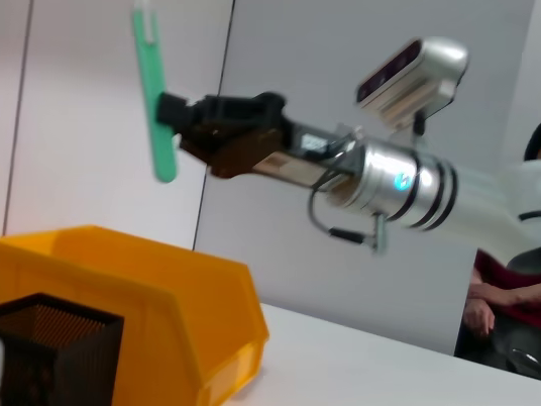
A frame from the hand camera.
Which object has the greater depth, point column 205, row 235 or the yellow plastic bin at column 142, row 305?
Answer:
point column 205, row 235
If you measured straight from the yellow plastic bin at column 142, row 305 to point column 116, row 227 with a ruler, what would you get?
Answer:
~10.4 inches
distance from point column 287, row 227 to point column 345, row 260?
Answer:
~3.8 inches
Under 40 inches from the camera, point column 203, row 82? True or false?
Answer:
true
How much farther into the scene does point column 287, row 227 lie than point column 432, row 387?
Answer:
~8.1 inches
